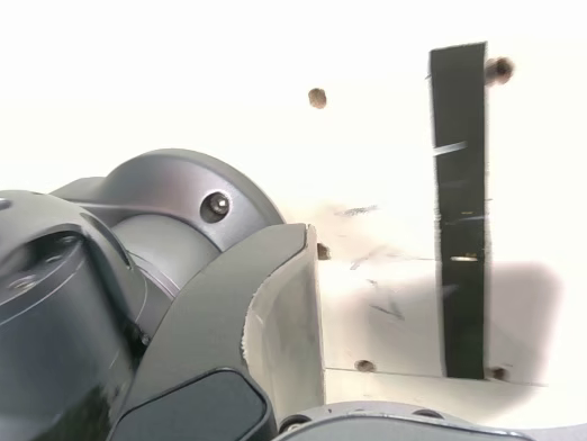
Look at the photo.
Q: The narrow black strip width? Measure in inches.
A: 0.8 in
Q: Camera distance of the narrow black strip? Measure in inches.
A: 7.1 in
